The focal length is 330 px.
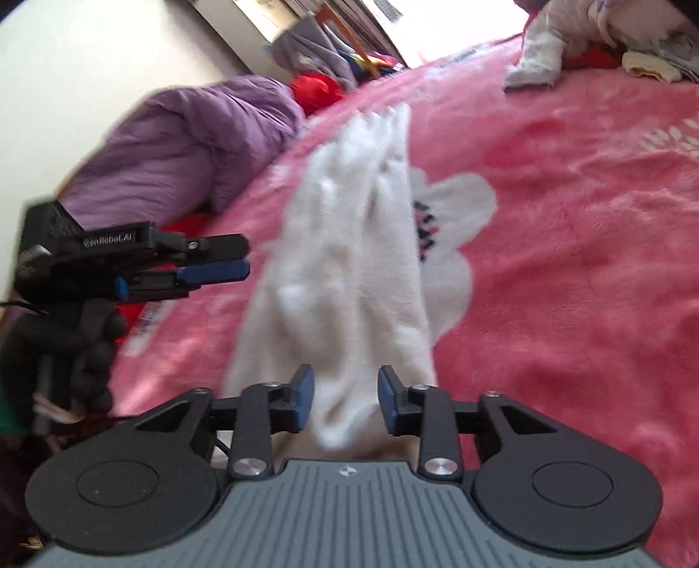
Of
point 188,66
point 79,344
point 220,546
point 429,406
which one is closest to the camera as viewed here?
point 220,546

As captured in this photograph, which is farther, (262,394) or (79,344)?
(79,344)

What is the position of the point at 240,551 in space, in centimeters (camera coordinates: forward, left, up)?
(3.5, 1.6, -3.8)

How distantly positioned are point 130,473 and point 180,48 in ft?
7.69

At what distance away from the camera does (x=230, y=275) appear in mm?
239

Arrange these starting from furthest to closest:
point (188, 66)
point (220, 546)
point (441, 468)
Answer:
point (188, 66)
point (441, 468)
point (220, 546)

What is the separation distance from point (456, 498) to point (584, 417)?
13.6 cm

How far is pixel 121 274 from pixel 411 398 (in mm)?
207

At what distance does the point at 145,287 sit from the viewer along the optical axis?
0.20m

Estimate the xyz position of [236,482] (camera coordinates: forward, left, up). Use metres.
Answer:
(0.052, 0.021, -0.035)

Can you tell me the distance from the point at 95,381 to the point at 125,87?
1896mm

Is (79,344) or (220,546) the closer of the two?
(220,546)

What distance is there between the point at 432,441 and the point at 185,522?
0.05 meters

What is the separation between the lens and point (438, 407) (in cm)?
8.2

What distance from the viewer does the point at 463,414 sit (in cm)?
8.5

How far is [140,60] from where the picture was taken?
1.24m

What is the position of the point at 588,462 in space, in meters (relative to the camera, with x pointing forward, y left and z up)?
(0.048, -0.051, -0.035)

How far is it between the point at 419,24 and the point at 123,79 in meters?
2.78

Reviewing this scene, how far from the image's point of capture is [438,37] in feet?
7.91

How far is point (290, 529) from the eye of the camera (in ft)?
0.13

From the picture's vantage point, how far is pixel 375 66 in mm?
1288

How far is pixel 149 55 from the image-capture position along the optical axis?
1271 mm
